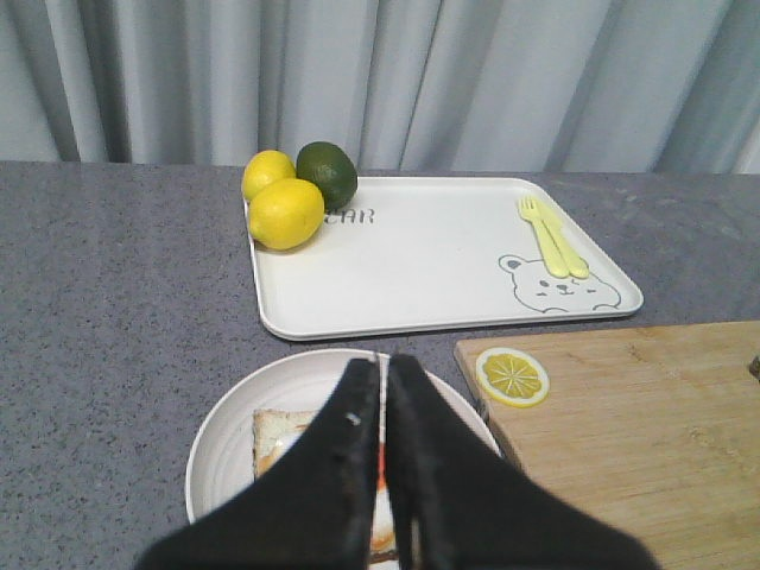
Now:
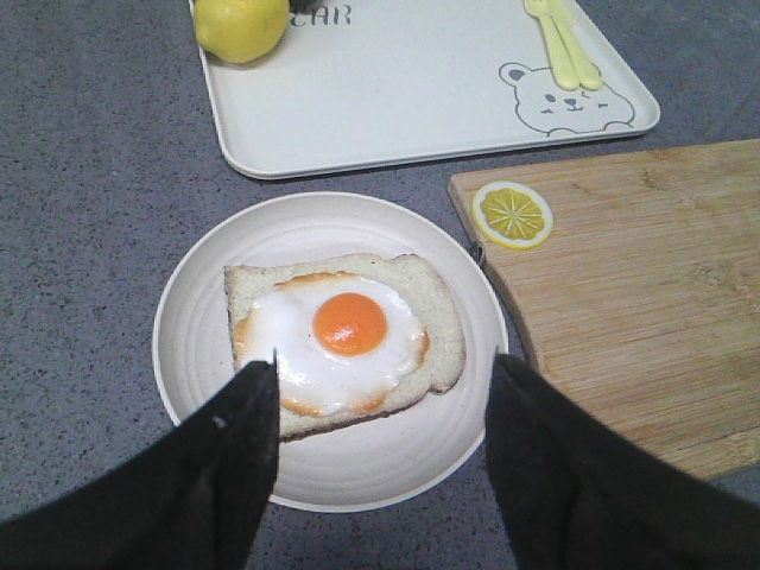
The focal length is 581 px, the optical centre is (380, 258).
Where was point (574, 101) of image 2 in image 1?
[565, 287]
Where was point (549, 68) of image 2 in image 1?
[542, 260]
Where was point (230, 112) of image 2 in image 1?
[270, 287]
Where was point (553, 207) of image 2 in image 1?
[549, 372]
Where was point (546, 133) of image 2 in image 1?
[542, 311]
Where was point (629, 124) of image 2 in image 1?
[616, 306]
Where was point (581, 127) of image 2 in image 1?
[572, 308]
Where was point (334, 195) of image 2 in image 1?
[353, 353]
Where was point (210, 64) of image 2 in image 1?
[257, 250]
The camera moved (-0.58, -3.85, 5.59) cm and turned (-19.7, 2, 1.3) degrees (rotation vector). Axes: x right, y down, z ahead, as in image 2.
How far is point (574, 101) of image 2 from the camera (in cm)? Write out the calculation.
In image 1: (565, 287)
Lens distortion: small
Corrected for the turn = (565, 287) rotated by (19.7, -2, -1.3) degrees = (549, 79)
Disparity in x = 549 − 574 = -25 px
Pixels from centre = 549 − 380 = 169 px
Depth = (focal length × move right − pixels from centre × move ahead) ÷ disparity = (581 × (-0.58) − 169 × 5.59) ÷ (-25) = (-336.98 − 944.71) ÷ (-25) = -1281.69 ÷ (-25) = 51.3 cm
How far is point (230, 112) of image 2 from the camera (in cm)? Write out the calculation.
In image 1: (270, 287)
Lens distortion: small
Corrected for the turn = (270, 287) rotated by (19.7, -2, -1.3) degrees = (242, 84)
Disparity in y = 84 − 112 = -28 px
Pixels from centre = 84 − 258 = -174 px
Depth = (focal length × move down − pixels from centre × move ahead) ÷ disparity = (581 × (-3.85) − (-174) × 5.59) ÷ (-28) = (-2236.85 − (-972.66)) ÷ (-28) = -1264.19 ÷ (-28) = 45.1 cm
